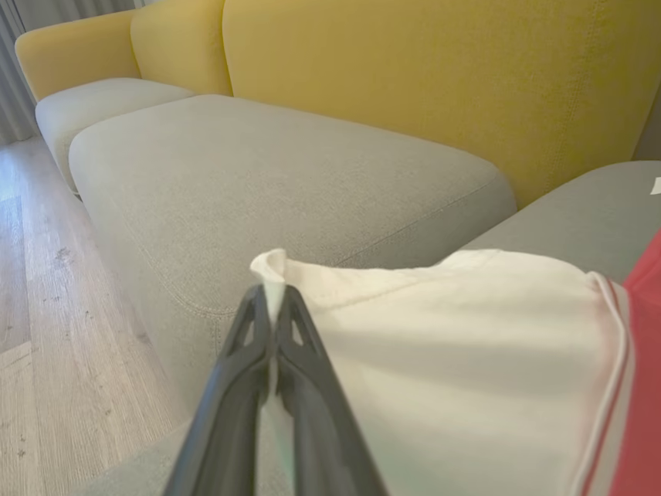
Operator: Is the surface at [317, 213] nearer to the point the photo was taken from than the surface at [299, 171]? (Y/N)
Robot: Y
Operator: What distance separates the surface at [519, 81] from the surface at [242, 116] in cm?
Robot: 59.6 centimetres
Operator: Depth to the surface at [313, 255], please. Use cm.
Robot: 44.0 centimetres
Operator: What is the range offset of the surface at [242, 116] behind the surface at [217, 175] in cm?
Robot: 33.1 centimetres
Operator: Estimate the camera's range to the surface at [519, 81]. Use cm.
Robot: 61.8 centimetres
